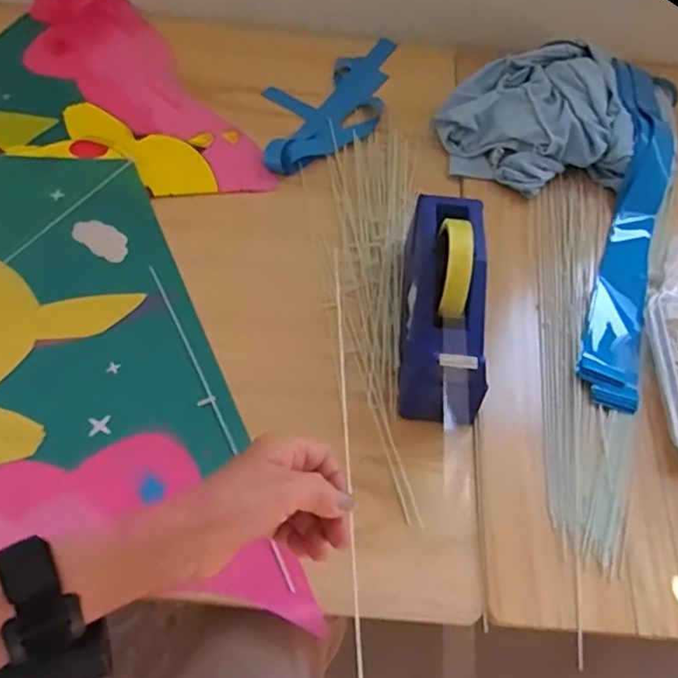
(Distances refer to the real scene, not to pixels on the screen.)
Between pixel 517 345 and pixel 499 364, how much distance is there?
0.097ft

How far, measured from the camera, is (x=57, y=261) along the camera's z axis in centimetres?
64.4

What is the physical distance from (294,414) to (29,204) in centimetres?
38.7

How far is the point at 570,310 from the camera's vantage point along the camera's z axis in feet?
2.093

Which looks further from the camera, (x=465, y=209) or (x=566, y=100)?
(x=566, y=100)

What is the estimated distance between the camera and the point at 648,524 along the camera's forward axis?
524mm

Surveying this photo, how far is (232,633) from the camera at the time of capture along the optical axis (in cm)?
47.9

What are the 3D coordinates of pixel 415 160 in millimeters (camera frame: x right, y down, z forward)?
(94, -219, 750)

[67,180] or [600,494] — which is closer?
[600,494]

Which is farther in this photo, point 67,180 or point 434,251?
point 67,180

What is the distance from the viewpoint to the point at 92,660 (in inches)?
13.77

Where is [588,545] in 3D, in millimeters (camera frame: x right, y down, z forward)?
(207, 171, 509)

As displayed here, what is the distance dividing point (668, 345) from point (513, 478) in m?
0.197

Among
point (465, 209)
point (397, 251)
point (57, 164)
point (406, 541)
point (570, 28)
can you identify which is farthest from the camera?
point (570, 28)

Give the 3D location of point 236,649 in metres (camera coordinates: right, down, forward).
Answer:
(-0.078, 0.236, 0.468)

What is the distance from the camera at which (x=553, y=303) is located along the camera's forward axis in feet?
2.104

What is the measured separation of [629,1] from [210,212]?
2.997 feet

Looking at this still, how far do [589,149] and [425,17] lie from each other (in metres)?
0.621

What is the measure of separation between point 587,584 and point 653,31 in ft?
3.387

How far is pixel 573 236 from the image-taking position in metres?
0.695

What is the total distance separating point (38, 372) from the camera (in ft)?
1.894

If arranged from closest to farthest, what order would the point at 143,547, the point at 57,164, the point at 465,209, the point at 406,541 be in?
the point at 143,547 < the point at 406,541 < the point at 465,209 < the point at 57,164

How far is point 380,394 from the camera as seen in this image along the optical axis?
0.574 meters
